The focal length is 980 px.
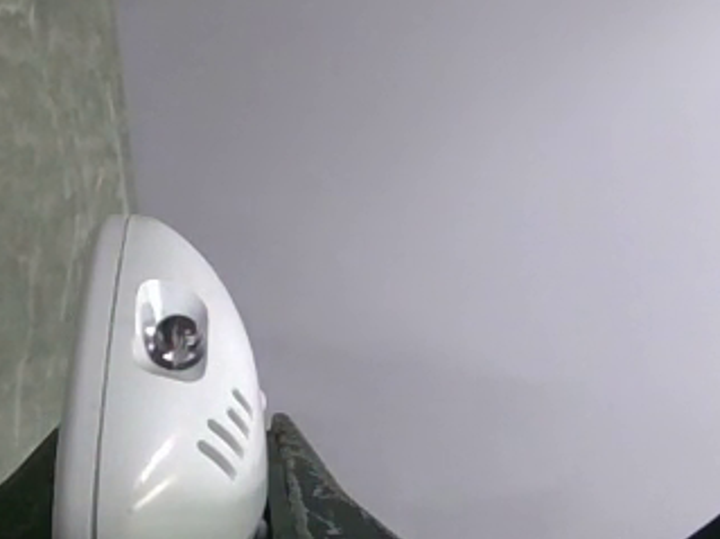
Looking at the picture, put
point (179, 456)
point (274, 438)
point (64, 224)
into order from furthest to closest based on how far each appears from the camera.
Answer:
point (64, 224)
point (274, 438)
point (179, 456)

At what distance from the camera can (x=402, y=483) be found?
0.77 metres

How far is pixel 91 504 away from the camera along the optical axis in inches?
3.33

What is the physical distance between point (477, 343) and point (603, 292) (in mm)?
101

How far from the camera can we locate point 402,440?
771 millimetres

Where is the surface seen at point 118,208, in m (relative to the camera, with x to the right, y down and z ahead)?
(-0.178, -0.045, 0.701)

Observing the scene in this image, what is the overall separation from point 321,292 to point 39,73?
11.44 inches

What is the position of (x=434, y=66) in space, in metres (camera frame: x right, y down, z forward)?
(0.054, -0.155, 0.768)

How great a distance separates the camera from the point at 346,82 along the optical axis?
2.534 ft

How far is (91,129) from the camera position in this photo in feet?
2.19

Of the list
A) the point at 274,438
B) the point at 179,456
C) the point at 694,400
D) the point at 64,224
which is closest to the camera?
the point at 179,456

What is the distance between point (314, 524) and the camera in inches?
3.83

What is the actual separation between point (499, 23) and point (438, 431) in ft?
1.03

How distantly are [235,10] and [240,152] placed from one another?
113 millimetres

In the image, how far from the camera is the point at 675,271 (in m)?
0.76

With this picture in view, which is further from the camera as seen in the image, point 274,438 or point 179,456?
point 274,438

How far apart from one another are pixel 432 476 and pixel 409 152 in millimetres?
253

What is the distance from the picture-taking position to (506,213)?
30.12 inches

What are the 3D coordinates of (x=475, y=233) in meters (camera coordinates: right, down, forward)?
(0.085, -0.027, 0.766)

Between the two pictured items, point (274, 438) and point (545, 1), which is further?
point (545, 1)

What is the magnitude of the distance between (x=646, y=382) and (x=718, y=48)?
25.0 centimetres

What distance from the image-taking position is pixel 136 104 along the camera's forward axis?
78.2 cm

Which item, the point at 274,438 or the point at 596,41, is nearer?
the point at 274,438
